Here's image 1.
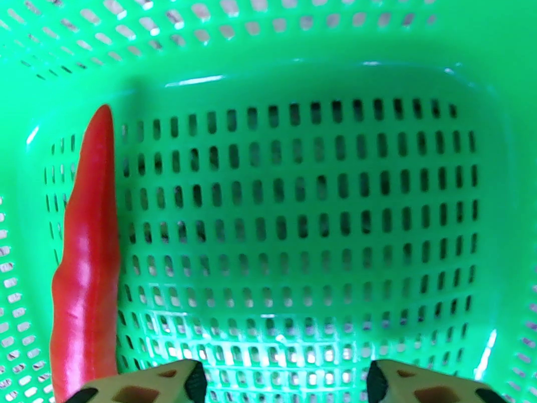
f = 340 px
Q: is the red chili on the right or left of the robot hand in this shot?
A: Left
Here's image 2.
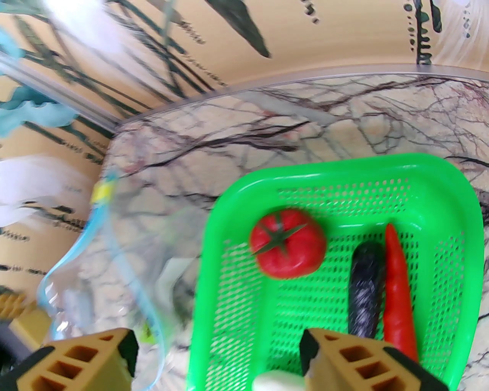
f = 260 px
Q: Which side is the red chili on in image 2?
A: Right
